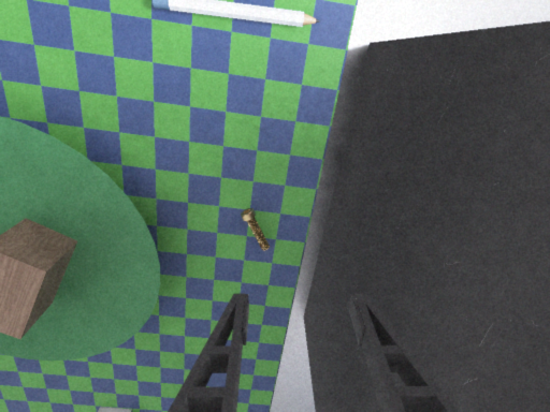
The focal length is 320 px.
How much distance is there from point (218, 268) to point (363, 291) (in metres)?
0.618

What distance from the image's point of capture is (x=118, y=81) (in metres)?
0.227

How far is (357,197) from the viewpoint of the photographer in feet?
3.161

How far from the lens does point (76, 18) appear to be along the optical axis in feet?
0.689

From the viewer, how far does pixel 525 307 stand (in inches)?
13.83

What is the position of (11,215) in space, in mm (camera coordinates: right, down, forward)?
(-224, 8, 268)

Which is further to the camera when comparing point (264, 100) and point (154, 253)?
point (154, 253)

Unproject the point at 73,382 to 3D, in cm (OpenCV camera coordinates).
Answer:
(-23.5, 20.6, 36.8)

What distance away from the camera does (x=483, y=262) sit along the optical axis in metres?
0.421

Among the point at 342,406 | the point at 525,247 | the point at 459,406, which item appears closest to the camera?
the point at 525,247

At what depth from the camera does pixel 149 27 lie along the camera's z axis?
0.698 ft

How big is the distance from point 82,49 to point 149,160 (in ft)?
0.282

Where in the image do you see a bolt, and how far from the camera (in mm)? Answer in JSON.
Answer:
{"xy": [255, 227], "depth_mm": 270}

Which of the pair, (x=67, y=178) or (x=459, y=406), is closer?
(x=67, y=178)

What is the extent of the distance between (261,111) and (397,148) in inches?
22.40

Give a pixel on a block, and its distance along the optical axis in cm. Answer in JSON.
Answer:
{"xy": [30, 274], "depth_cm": 24.1}

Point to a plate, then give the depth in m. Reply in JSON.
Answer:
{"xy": [100, 259], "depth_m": 0.289}

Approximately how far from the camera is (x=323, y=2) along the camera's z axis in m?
0.208

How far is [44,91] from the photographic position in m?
0.229

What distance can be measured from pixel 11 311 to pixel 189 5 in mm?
273

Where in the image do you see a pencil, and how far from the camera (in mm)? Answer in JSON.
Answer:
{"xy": [237, 11], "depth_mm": 202}
